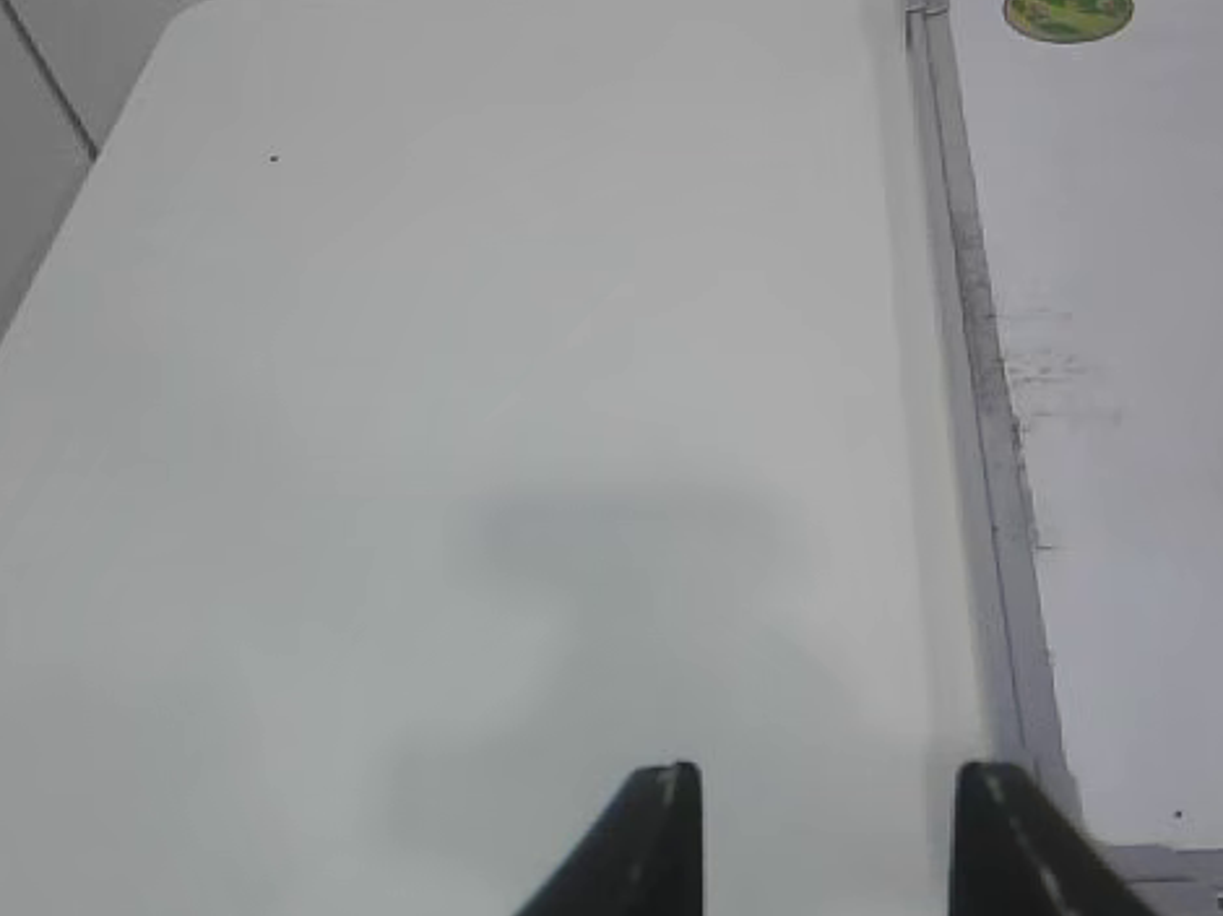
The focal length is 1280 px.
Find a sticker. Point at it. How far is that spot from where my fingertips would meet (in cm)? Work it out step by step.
Where the fingertips would meet: pixel (831, 898), depth ~ 12.0 cm
Sticker: pixel (1065, 3), depth ~ 56.0 cm
Ahead = object depth - fingertip depth = 56.0 - 12.0 = 44.0 cm
Right of the fingertips ~ 11.2 cm
Down from the fingertips ~ -26.0 cm
Total distance = sqrt(ahead**2 + right**2 + down**2) = sqrt(44.0**2 + 11.2**2 + (-26.0)**2) = 52.3 cm
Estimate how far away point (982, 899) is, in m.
0.102
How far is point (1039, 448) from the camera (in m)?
0.406
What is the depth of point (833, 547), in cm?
39.8
